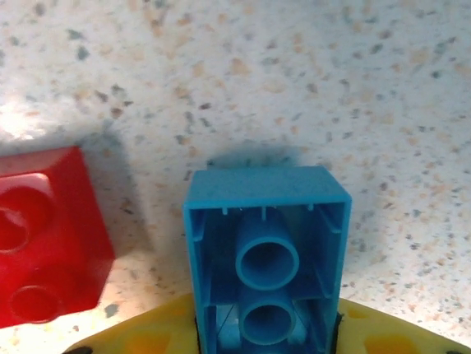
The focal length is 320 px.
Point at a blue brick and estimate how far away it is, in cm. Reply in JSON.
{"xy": [267, 228], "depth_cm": 6.7}
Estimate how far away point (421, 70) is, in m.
0.083
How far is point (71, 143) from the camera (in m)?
0.072
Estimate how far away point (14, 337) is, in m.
0.087
